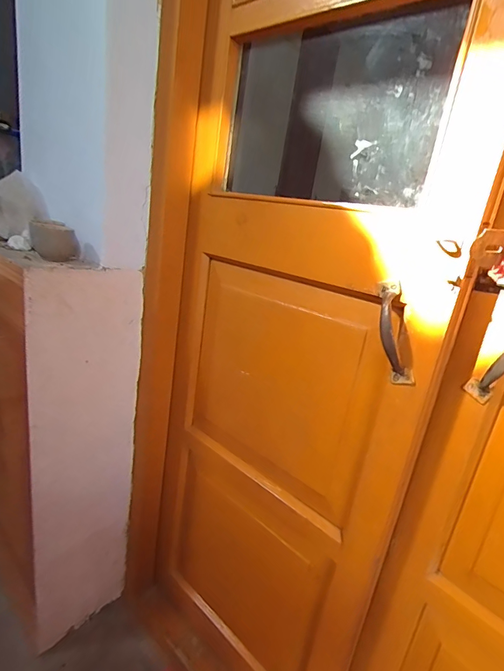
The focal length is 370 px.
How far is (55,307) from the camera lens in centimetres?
65.7

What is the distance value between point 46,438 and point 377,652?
712 millimetres

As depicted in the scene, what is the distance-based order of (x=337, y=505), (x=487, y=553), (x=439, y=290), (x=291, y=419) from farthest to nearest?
1. (x=291, y=419)
2. (x=337, y=505)
3. (x=487, y=553)
4. (x=439, y=290)

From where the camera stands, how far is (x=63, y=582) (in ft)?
2.748

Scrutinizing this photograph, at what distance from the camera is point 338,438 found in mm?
579

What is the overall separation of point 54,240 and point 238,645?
941 millimetres

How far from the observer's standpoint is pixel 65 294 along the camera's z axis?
65.7 cm

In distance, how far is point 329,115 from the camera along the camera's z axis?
540 millimetres

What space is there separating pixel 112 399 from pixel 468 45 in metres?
0.793

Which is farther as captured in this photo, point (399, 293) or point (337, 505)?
point (337, 505)

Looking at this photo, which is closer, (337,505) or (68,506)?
(337,505)

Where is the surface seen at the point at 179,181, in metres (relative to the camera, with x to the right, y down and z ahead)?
(-0.136, -0.287, 0.693)

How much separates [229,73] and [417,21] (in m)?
0.315

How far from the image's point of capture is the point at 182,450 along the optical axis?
33.52 inches

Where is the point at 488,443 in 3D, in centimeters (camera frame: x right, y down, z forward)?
(30.7, 14.1, 48.1)

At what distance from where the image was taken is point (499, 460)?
1.543ft

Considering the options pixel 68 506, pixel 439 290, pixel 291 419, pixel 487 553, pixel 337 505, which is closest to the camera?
pixel 439 290

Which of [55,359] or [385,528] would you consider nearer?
[385,528]

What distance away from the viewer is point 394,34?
463 mm

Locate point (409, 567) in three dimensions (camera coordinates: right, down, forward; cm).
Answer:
(24.0, 35.4, 56.5)

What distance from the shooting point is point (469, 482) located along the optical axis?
50.2 cm

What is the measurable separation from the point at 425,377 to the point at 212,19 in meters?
0.674

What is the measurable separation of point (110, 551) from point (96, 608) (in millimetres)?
171
